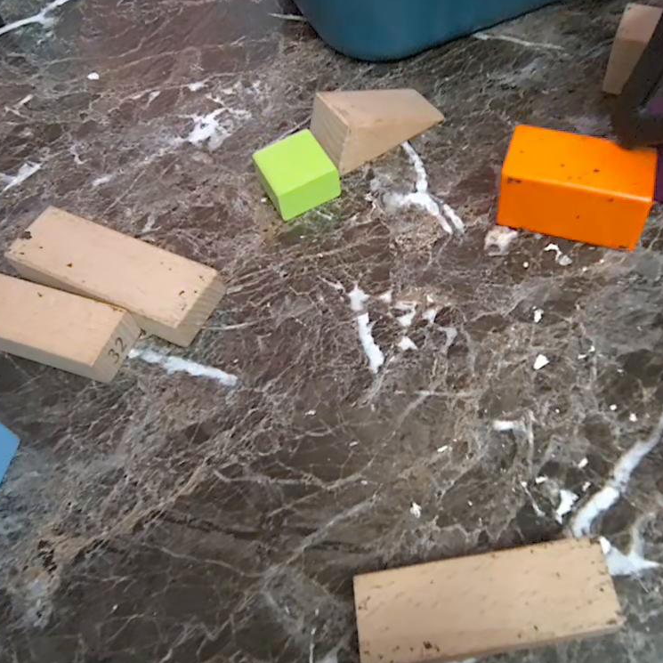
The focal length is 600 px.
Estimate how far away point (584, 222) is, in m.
0.25
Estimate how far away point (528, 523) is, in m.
0.20
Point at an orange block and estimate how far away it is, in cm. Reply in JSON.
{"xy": [575, 184], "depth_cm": 23.5}
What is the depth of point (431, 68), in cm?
32.3
